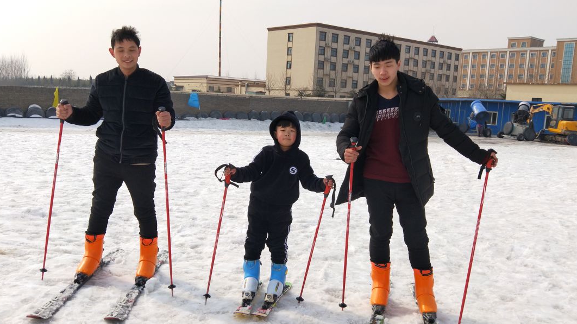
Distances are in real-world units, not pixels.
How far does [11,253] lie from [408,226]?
11.1ft

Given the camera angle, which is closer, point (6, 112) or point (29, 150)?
point (29, 150)

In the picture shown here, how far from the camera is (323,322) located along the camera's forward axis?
294 cm

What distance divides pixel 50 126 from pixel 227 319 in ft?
67.7

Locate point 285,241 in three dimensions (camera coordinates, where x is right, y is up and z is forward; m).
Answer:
(-0.02, -0.60, 3.33)

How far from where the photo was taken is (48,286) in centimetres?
321

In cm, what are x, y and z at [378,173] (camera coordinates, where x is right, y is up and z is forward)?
(63, -8, 309)

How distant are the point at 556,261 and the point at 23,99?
26.0 metres

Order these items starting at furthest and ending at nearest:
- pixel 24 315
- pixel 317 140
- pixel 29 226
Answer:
pixel 317 140 > pixel 29 226 > pixel 24 315

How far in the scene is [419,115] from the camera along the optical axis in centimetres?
299

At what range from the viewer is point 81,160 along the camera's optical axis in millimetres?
9675

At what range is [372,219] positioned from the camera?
315 centimetres

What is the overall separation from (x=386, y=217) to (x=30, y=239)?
11.3ft

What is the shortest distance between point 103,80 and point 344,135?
6.27 ft

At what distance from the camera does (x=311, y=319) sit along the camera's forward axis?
9.74ft

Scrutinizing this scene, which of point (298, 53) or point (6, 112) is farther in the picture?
point (298, 53)

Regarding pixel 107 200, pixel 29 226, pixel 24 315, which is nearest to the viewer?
pixel 24 315

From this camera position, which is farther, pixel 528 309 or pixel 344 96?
pixel 344 96

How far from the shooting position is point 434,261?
428 centimetres

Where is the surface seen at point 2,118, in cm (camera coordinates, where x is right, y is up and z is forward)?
(-1398, 216, 2133)

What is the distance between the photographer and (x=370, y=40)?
2656 inches

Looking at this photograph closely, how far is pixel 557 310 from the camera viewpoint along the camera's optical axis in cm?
326

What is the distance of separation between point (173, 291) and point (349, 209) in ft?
4.77
